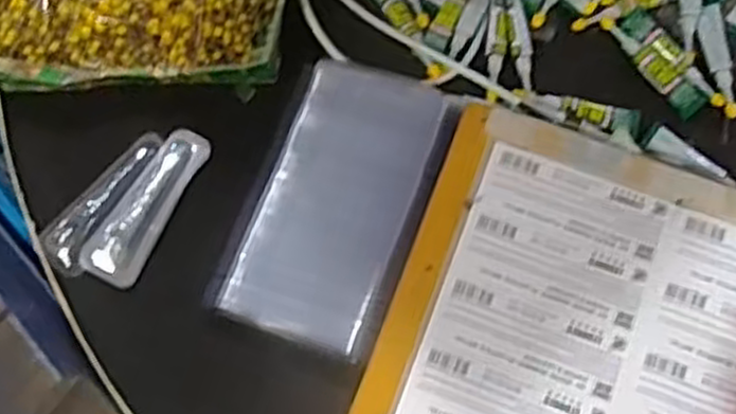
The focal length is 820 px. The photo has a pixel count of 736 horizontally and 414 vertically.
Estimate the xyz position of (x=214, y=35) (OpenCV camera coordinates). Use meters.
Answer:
(-0.101, -0.112, 0.533)

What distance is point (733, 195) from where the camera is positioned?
47.9 cm

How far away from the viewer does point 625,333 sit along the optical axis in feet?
1.500

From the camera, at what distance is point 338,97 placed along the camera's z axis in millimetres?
517

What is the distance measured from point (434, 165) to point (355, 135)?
0.178 feet

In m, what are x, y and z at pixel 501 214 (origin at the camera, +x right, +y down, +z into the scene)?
(0.078, 0.004, 0.476)

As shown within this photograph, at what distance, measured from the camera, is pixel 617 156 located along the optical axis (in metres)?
0.486

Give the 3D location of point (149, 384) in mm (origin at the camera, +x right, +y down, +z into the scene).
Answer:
(-136, 111, 511)

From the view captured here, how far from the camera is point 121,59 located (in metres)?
0.526

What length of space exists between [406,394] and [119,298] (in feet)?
0.636

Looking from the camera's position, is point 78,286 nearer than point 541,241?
No

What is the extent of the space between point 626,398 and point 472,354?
86mm

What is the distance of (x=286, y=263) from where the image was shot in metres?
0.493

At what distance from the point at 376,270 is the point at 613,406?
0.152m

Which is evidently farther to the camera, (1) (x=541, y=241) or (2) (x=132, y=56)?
(2) (x=132, y=56)

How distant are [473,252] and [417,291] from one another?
4.0 centimetres

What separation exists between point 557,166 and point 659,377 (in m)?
0.131

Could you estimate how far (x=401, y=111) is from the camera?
1.677 feet

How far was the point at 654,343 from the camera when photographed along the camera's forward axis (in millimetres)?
456

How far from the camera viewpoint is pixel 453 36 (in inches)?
21.40
